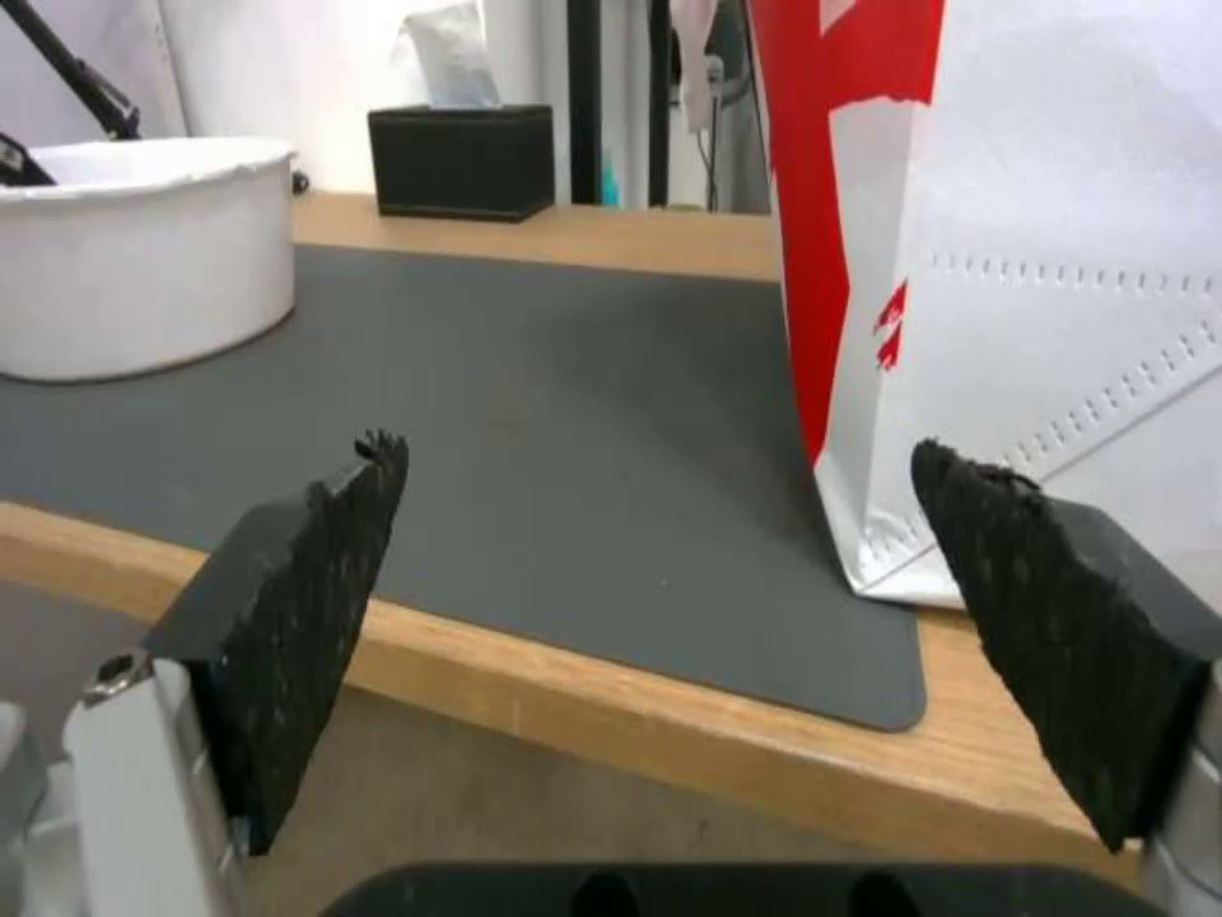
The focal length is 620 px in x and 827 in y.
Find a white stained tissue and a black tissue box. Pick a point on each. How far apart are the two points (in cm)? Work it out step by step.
White stained tissue: at (447, 36), depth ≈ 72.2 cm
Black tissue box: at (469, 163), depth ≈ 75.1 cm
Gap in the image plane ≈ 10.5 cm
Depth gap = 75.1 - 72.2 = 2.9 cm
Straight-line distance = √(gap in the image plane² + depth gap²) = √(10.5² + 2.9²) = 10.9 cm
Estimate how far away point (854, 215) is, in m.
0.207
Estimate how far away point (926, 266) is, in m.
0.197
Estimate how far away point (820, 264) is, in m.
0.229
